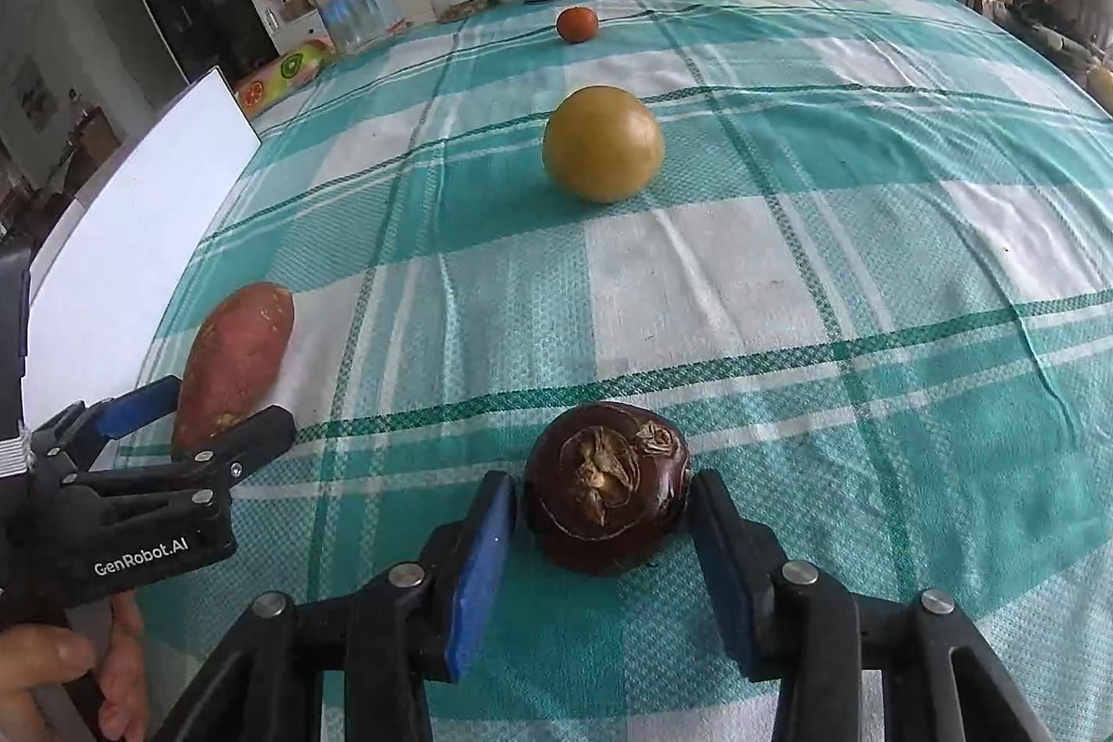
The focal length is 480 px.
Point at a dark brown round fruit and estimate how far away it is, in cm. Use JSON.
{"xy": [607, 476], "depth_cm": 10.6}
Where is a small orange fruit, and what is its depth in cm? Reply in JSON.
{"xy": [576, 23], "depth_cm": 29.3}
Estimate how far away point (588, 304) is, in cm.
16.5
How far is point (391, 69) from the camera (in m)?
0.358
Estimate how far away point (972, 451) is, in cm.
11.2
